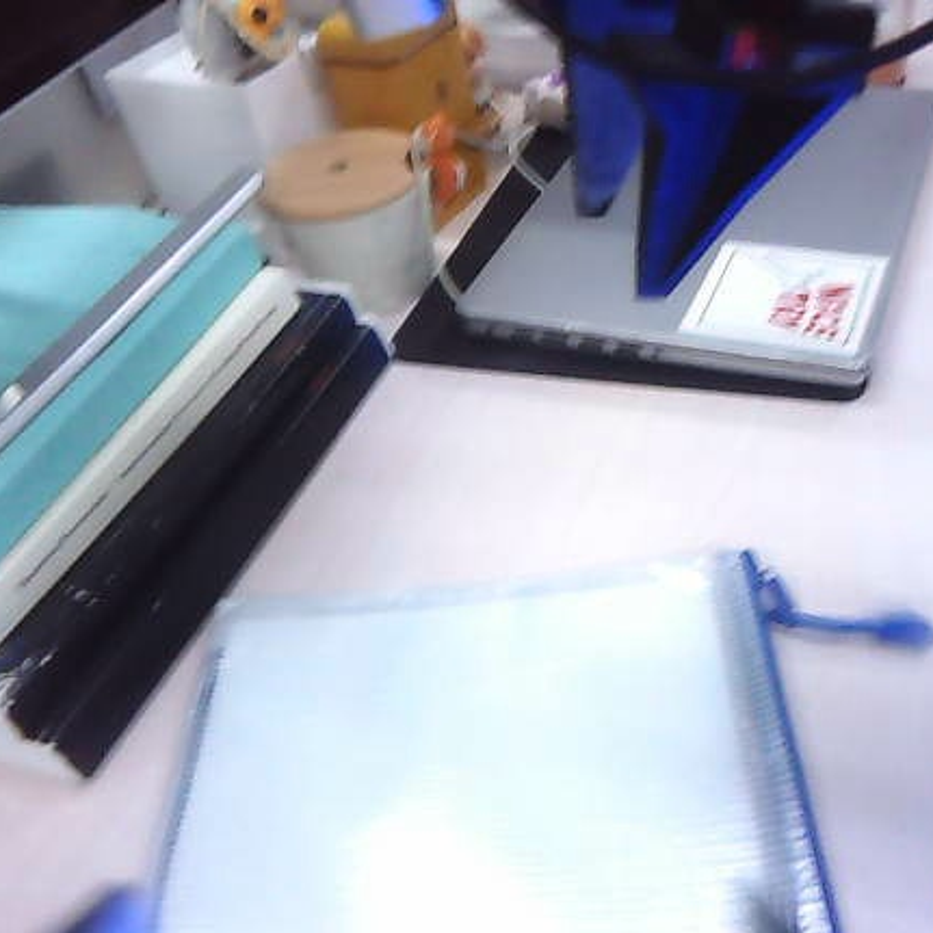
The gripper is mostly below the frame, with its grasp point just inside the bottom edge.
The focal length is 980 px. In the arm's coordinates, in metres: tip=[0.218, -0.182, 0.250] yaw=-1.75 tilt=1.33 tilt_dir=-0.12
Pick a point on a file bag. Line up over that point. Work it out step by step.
File bag: at (490, 812)
Going straight down, the gripper lands: below the image
Offset right in the image ≈ -0.052 m
Offset up in the image ≈ 0.144 m
Image right, in the arm's axes = (cos(yaw), sin(yaw)) = (cos(-1.75), sin(-1.75)) = (-0.178, -0.984)
Image up, in the arm's axes = (-sin(yaw), cos(yaw)) = (0.984, -0.178)
Move = offset right * image right + offset up * image up = -0.052 * (-0.178, -0.984) + 0.144 * (0.984, -0.178) = (0.151, 0.026) m
New position = tip + move = (0.218, -0.182) + (0.151, 0.026) = (0.369, -0.156) m
Length of the move = sqrt(0.151^2 + 0.026^2) = 0.153 m
Already lined up (within 0.02 m)? 0.153 >= 0.02, so no
